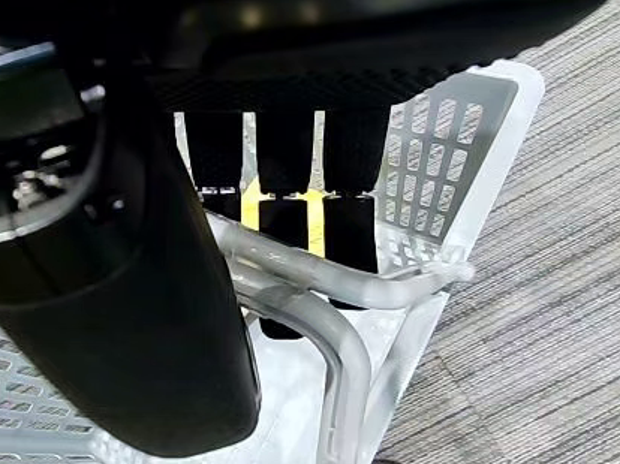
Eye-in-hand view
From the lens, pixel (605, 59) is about 72.0 centimeters away.
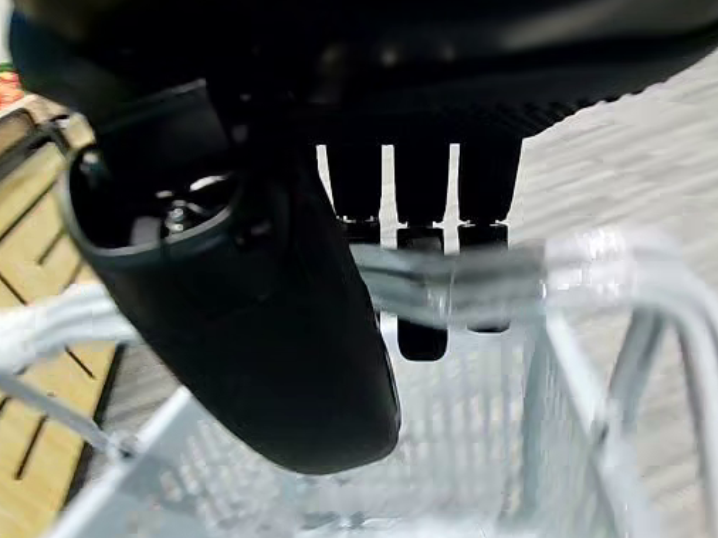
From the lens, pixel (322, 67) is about 5.4 centimeters away.
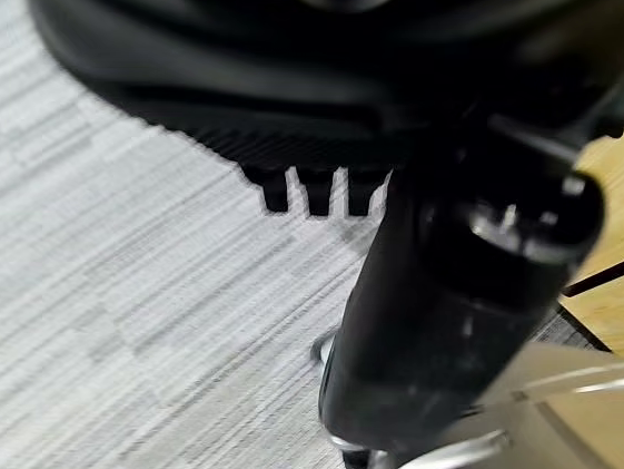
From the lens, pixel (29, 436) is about 60.9 centimeters away.
